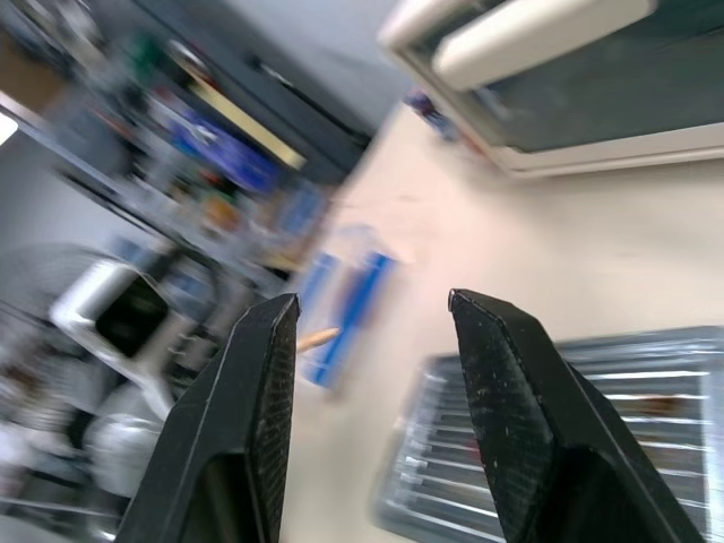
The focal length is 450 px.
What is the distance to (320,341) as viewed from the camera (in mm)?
450

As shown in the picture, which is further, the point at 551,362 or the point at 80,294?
the point at 80,294

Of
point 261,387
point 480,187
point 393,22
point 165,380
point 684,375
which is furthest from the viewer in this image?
point 480,187

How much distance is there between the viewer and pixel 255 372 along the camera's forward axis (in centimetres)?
6.6

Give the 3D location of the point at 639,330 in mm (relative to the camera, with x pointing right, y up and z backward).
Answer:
(168, -35, -262)

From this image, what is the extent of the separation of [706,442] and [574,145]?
0.725 feet

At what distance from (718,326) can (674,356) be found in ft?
0.08

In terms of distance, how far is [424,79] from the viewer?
365mm

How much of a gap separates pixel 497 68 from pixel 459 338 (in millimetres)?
216

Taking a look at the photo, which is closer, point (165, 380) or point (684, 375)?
point (684, 375)

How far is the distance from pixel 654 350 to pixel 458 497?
0.15 meters

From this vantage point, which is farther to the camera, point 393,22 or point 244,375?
point 393,22

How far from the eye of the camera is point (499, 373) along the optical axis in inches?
2.90

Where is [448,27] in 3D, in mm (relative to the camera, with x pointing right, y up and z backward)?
(63, 166, -300)

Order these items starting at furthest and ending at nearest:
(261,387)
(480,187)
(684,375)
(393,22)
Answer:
(480,187) > (393,22) > (684,375) > (261,387)

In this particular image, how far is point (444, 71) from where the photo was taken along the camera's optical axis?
28.5 centimetres

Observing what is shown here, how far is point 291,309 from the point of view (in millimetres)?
90

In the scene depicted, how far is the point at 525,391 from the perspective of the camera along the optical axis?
0.06m

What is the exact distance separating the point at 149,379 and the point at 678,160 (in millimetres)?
360

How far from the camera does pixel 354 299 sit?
0.47 m

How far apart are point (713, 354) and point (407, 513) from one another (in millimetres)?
214

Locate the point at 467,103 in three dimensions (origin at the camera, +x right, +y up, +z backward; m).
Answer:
(0.093, 0.140, -0.369)

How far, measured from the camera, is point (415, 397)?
373 millimetres
